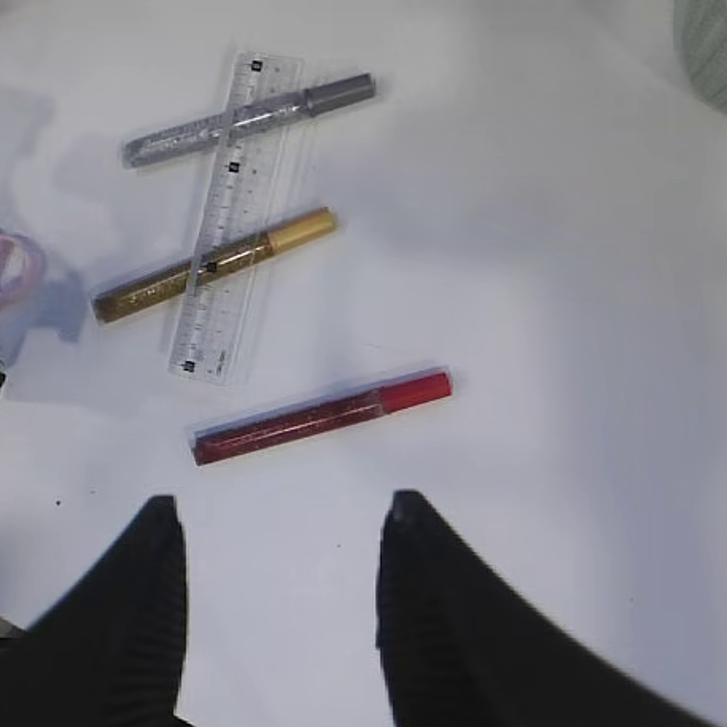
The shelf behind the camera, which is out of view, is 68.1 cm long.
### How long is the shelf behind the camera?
68.1 cm

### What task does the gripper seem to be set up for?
Picking up items from a table

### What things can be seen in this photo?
Three glittery pen-like tubes, a clear ruler, a pink object at the left edge, a pale green object in the top right corner and two dark gripper fingers on a white surface.

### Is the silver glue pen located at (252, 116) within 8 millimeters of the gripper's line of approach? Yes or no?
No.

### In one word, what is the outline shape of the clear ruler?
Rectangular

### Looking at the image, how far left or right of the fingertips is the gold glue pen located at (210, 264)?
28 millimeters left.

